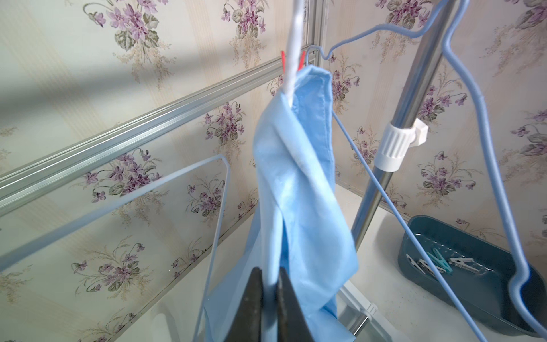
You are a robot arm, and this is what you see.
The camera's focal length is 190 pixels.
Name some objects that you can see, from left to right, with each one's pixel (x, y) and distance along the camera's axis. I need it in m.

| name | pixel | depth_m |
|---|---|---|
| teal clothespin | [439, 260] | 0.478 |
| white clothespin | [460, 262] | 0.471 |
| dark teal plastic basket | [484, 294] | 0.432 |

